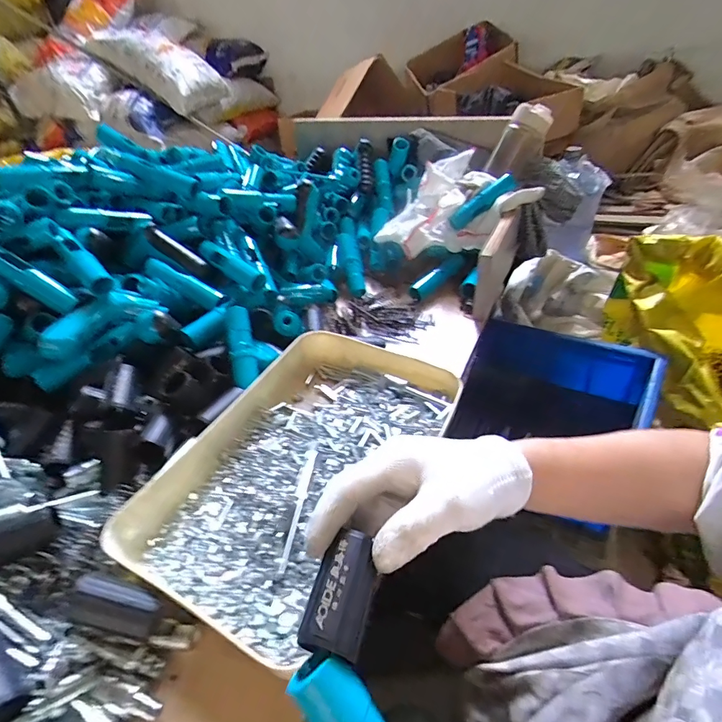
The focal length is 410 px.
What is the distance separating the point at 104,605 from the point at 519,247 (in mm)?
765

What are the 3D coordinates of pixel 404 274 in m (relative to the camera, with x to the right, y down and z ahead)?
(0.081, -0.161, 0.765)

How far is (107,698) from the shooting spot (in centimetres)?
29.3

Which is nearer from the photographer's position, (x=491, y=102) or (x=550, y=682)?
(x=550, y=682)

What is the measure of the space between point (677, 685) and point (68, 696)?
0.400m

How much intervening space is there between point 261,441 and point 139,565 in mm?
160

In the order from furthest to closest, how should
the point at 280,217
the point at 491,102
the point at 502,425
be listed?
the point at 491,102
the point at 502,425
the point at 280,217

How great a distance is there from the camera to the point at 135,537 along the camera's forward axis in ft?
1.271

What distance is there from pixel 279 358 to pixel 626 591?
0.468m

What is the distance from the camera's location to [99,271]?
0.500m

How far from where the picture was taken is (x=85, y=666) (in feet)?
1.011

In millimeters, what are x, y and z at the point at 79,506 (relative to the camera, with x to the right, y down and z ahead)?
(-286, 148, 419)

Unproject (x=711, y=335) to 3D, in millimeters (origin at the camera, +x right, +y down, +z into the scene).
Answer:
(739, -54, 870)

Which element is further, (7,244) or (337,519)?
(7,244)

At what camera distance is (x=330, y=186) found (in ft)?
2.638

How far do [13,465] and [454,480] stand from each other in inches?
18.66

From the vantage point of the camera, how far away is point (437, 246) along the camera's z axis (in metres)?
0.703

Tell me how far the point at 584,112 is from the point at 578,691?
2118mm

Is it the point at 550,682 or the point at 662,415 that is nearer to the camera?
the point at 550,682

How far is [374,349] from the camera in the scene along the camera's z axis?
0.517 metres

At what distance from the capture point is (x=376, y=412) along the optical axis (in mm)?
459

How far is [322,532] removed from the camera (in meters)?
0.242

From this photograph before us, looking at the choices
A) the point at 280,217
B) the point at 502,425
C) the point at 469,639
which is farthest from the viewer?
the point at 502,425
